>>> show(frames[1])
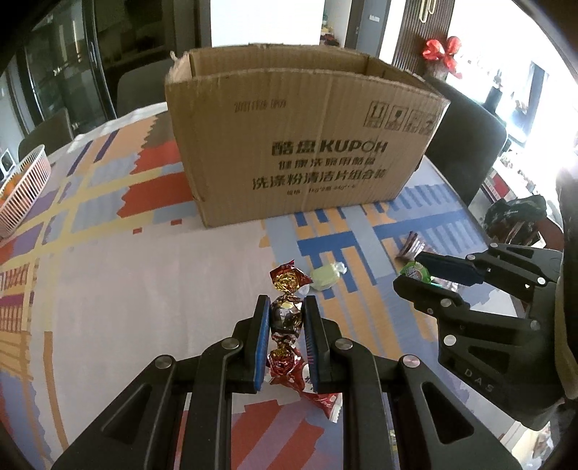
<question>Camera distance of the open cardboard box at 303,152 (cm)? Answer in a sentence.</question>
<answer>From the look of it, the open cardboard box at 303,152 is 15.9 centimetres from the camera.</answer>
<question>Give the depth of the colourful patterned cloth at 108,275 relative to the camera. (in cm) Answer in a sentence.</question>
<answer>Seen from the camera, the colourful patterned cloth at 108,275 lies at a depth of 17.8 centimetres.</answer>
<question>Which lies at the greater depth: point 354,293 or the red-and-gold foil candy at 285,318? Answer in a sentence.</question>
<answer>Given point 354,293 and the red-and-gold foil candy at 285,318, the farther one from the lens is point 354,293.</answer>
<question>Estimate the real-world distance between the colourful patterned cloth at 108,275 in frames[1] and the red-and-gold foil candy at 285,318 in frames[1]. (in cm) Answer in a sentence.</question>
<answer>The estimated distance from the red-and-gold foil candy at 285,318 in frames[1] to the colourful patterned cloth at 108,275 in frames[1] is 20.0 centimetres.</answer>
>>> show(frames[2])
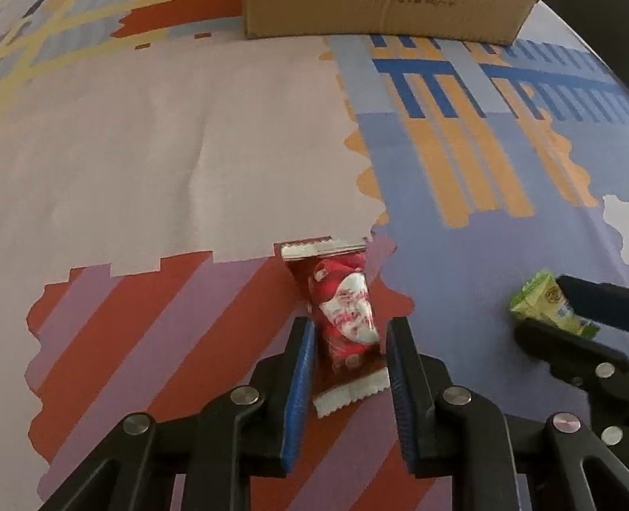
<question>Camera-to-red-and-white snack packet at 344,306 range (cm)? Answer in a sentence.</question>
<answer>The camera sees the red-and-white snack packet at 344,306 at a depth of 12.2 centimetres.</answer>
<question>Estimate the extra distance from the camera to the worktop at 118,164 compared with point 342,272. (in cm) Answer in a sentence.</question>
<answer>Relative to point 342,272, the worktop at 118,164 is further back by 4.6 centimetres.</answer>
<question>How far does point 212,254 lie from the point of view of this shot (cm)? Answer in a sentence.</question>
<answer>The estimated depth of point 212,254 from the camera is 15.4 centimetres.</answer>
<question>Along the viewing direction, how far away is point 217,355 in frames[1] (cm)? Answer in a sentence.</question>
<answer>Looking through the camera, point 217,355 in frames[1] is about 6.8 centimetres away.</answer>
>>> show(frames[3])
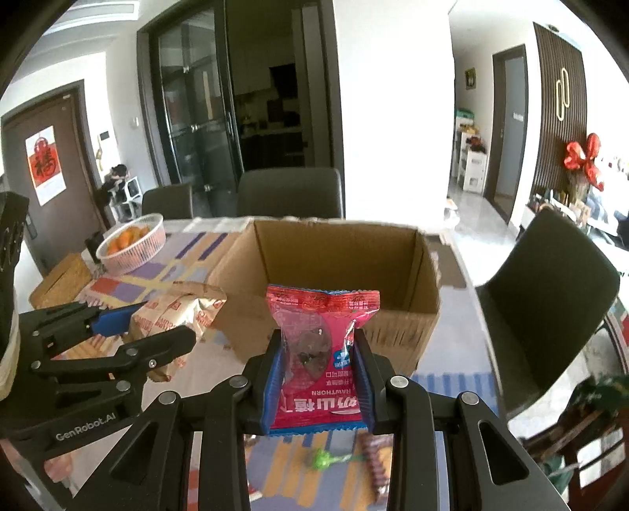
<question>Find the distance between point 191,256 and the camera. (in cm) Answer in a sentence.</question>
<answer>From where the picture was taken, point 191,256 is about 56.3 centimetres away.</answer>
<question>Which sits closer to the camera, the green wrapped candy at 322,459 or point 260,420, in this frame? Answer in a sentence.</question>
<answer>In the depth comparison of the green wrapped candy at 322,459 and point 260,420, the closer one is point 260,420.</answer>
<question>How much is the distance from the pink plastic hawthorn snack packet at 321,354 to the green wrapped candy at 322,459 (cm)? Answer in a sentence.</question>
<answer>In the real scene, the pink plastic hawthorn snack packet at 321,354 and the green wrapped candy at 322,459 are separated by 18.7 centimetres, point to point.</answer>
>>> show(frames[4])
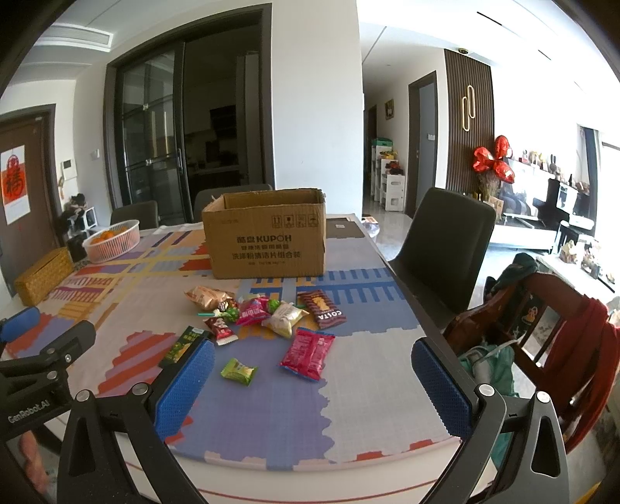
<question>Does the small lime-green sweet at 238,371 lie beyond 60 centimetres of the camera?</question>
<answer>No</answer>
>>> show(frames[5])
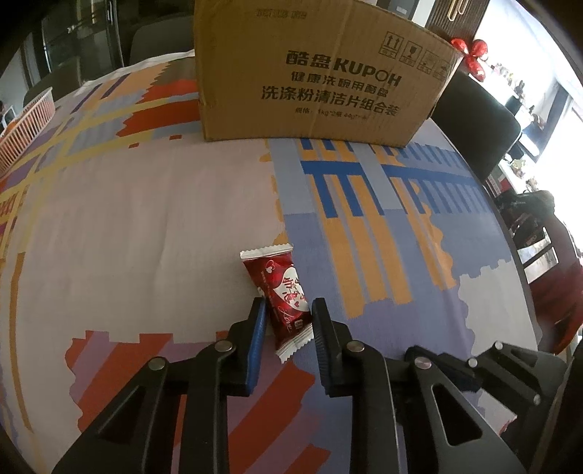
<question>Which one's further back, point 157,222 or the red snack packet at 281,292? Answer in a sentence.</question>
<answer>Of point 157,222 and the red snack packet at 281,292, the one sitting further away is point 157,222.</answer>
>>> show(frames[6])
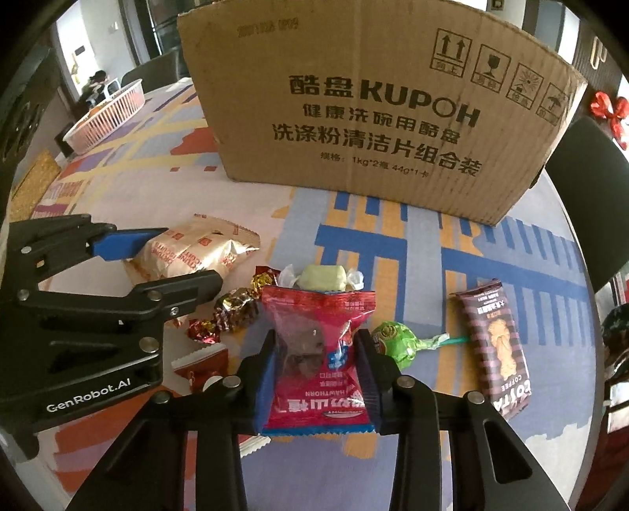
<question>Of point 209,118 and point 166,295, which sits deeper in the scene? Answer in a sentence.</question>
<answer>Of point 209,118 and point 166,295, the camera is farther from point 209,118.</answer>
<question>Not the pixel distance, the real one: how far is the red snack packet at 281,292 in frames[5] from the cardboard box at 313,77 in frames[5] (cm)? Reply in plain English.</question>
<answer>Straight-line distance, the red snack packet at 281,292 in frames[5] to the cardboard box at 313,77 in frames[5]: 16.1 centimetres.</answer>
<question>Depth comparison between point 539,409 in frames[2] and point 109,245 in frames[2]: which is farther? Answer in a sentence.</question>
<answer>Of point 539,409 in frames[2] and point 109,245 in frames[2], the one sitting further away is point 109,245 in frames[2].</answer>
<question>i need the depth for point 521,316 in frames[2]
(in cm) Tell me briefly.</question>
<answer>The depth of point 521,316 in frames[2] is 13.8 centimetres.</answer>
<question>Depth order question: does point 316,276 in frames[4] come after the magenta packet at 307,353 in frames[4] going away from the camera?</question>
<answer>Yes</answer>
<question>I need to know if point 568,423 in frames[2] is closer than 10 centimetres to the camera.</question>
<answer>Yes</answer>
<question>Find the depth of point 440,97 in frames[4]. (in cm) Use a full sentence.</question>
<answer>The distance from the camera to point 440,97 in frames[4] comes out to 188.4 centimetres.</answer>
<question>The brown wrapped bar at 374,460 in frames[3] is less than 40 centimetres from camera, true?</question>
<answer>Yes</answer>
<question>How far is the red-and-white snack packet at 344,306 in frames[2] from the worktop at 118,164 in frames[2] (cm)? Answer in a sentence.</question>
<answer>The worktop at 118,164 in frames[2] lies at a distance from the red-and-white snack packet at 344,306 in frames[2] of about 14.5 centimetres.</answer>
